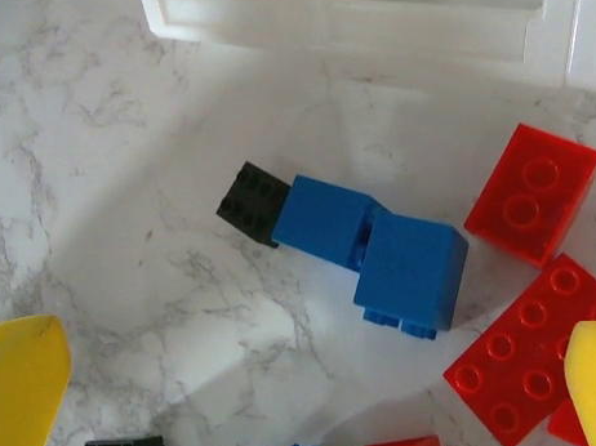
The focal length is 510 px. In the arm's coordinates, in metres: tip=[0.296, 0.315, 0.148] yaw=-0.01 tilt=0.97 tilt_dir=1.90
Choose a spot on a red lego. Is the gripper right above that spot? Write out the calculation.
Red lego: at (525, 209)
Where the gripper would land: (455, 372)
Gap right in the image ~ 0.032 m
Gap up in the image ~ 0.055 m
Image right, in the arm's axes = (cos(yaw), sin(yaw)) = (cos(-0.01), sin(-0.01)) = (1.000, -0.010)
Image up, in the arm's axes = (-sin(yaw), cos(yaw)) = (0.010, 1.000)
Move = gap right * image right + gap up * image up = 0.032 * (1.000, -0.010) + 0.055 * (0.010, 1.000) = (0.033, 0.055) m
New position = tip + move = (0.296, 0.315) + (0.033, 0.055) = (0.329, 0.370) m
Length of the move = sqrt(0.033**2 + 0.055**2) = 0.064 m
Lined up (within 0.02 m)? 0.064 >= 0.02, so no
